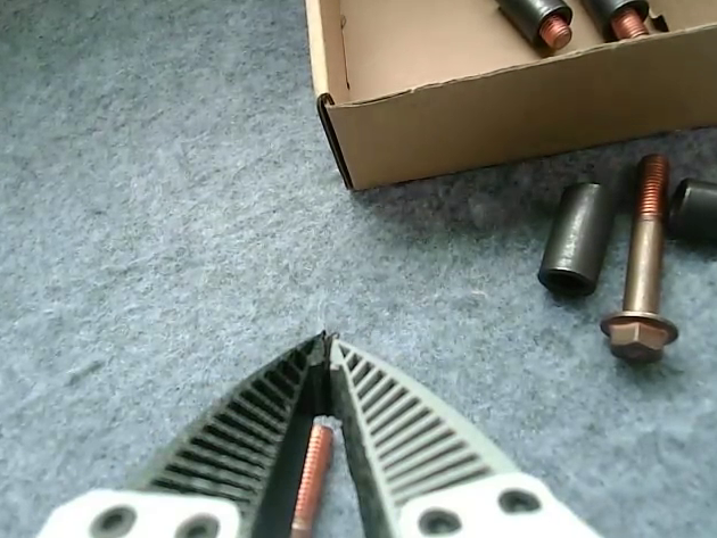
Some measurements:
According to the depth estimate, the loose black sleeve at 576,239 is 6.4 inches from the camera.
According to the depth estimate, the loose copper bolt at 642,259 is 6.4 inches from the camera.
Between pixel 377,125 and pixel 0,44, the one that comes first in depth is pixel 377,125.
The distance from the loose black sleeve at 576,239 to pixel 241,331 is 4.7 inches.
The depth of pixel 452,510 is 2.9 inches.
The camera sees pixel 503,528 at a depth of 2.8 inches.
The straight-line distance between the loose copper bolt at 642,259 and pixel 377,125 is 3.7 inches.
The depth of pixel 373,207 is 7.9 inches.
